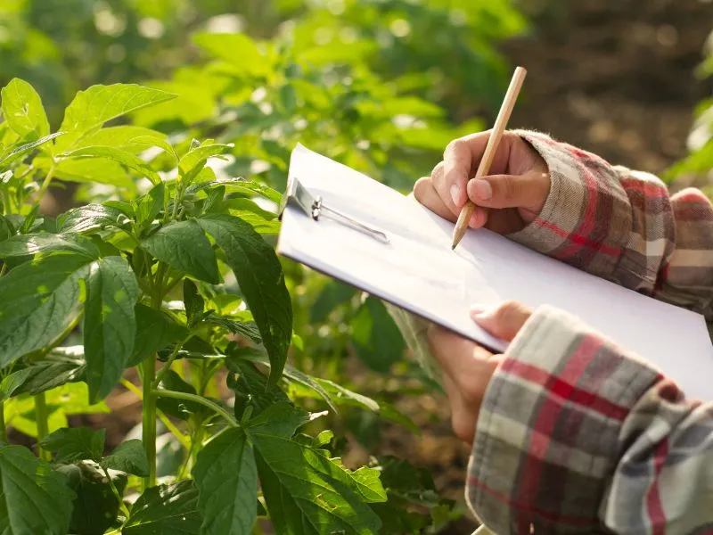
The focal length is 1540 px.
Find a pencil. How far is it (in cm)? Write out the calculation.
Location: (490, 149)
Endpoints: (453, 247), (520, 67)
Apparent size = sqrt((520 - 453)^2 + (247 - 67)^2) = 192 px
Actual size: about 14.7 cm
Depth = focal length * actual size / apparent size = 1540 * 14.7 / 192 = 117.9 cm
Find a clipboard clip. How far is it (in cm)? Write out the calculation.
Location: (323, 209)
Endpoints: (285, 191), (389, 241)
Apparent size = sqrt((389 - 285)^2 + (241 - 191)^2) = 115 px
Actual size: about 8.1 cm
Depth = focal length * actual size / apparent size = 1540 * 8.1 / 115 = 108.5 cm
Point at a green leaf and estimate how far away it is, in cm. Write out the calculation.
Location: (257, 283)
Endpoints: (226, 215), (282, 372)
Apparent size = sqrt((282 - 226)^2 + (372 - 215)^2) = 167 px
Actual size: about 11.7 cm
Depth = focal length * actual size / apparent size = 1540 * 11.7 / 167 = 107.9 cm
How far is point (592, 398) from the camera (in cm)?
101.6
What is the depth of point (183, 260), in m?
1.045
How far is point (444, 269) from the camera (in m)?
1.115
